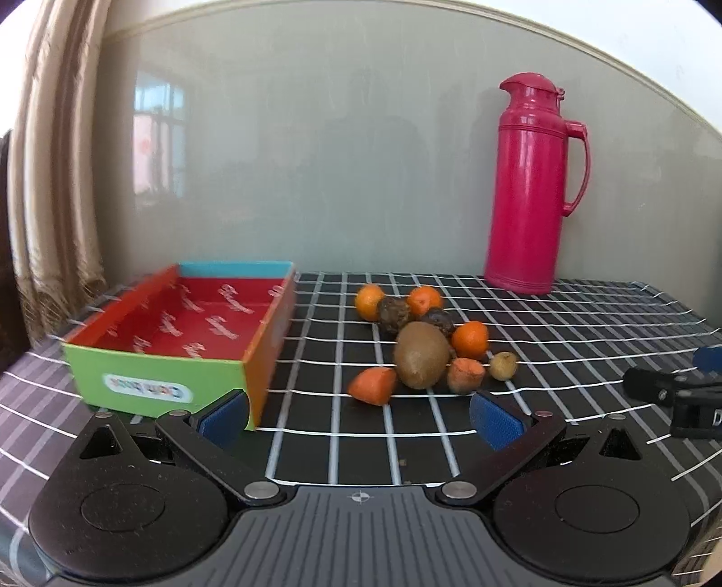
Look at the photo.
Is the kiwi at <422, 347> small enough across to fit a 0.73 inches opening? nope
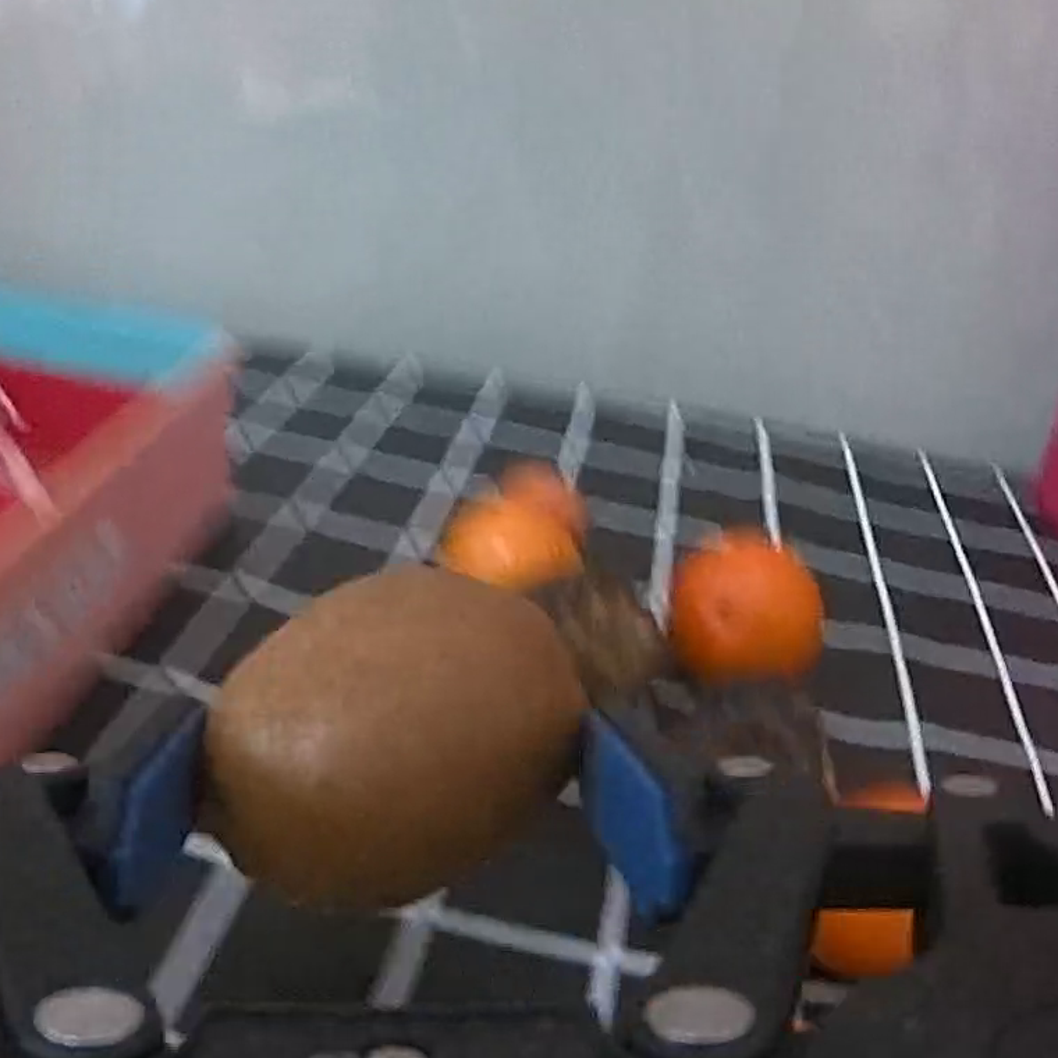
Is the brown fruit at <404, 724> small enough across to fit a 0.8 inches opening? nope
